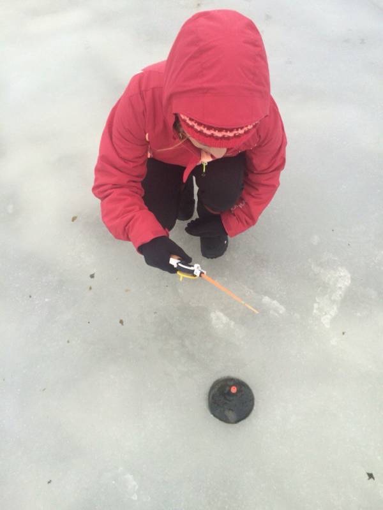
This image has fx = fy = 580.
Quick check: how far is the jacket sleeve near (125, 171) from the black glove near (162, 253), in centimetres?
roughly 25.4 cm
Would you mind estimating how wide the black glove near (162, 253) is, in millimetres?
roughly 94 mm
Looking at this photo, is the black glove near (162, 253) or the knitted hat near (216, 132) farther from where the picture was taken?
the black glove
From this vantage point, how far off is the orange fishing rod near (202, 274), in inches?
roughly 66.4 in
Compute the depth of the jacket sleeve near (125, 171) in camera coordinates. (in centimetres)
roughly 164.8 cm
